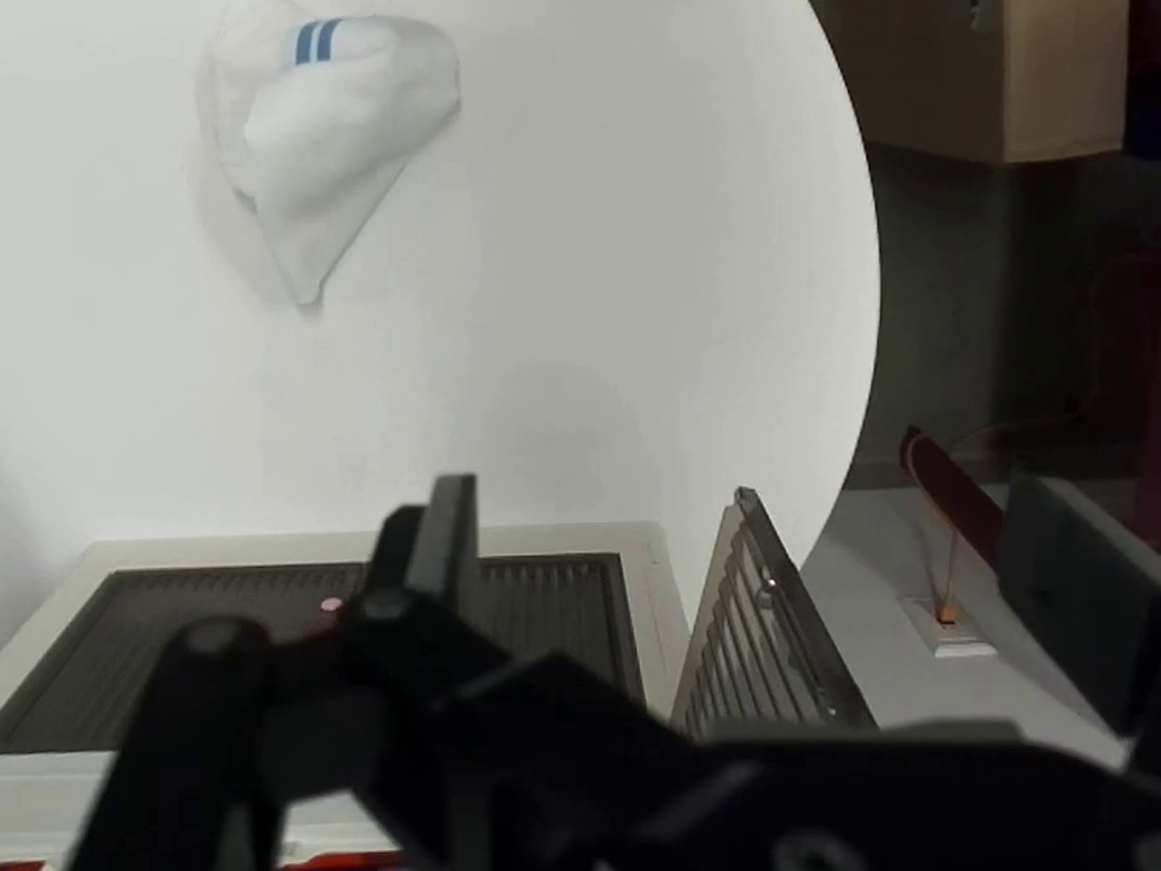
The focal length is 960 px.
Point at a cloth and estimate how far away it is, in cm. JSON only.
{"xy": [331, 90], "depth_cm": 61.6}
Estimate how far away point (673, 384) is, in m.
0.752
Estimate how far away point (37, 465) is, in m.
0.782
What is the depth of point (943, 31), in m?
1.074
